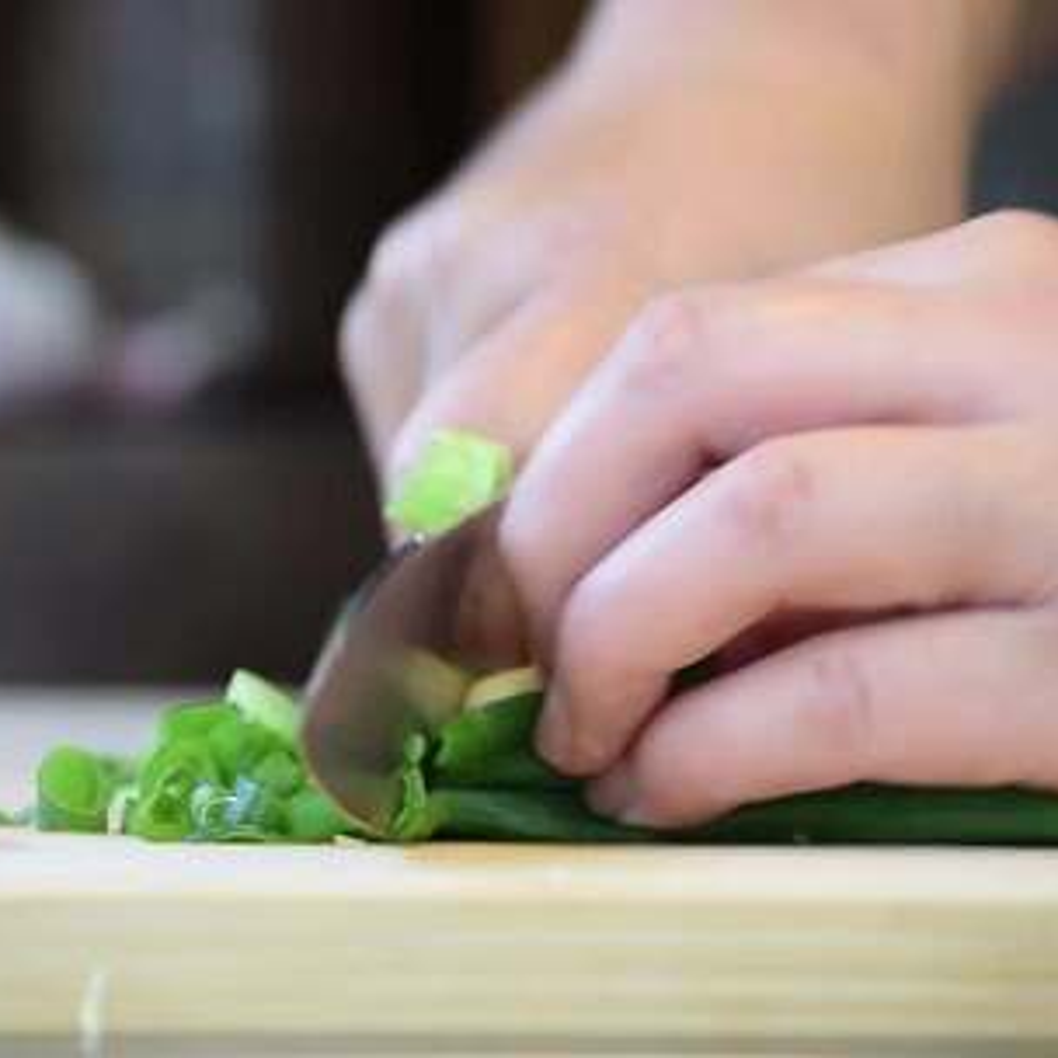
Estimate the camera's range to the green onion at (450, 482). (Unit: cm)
approximately 70.4 cm

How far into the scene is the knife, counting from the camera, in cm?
approximately 66.1 cm

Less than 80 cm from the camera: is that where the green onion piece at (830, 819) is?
yep

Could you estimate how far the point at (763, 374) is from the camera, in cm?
approximately 64.3 cm

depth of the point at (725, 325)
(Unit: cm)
approximately 64.5 cm

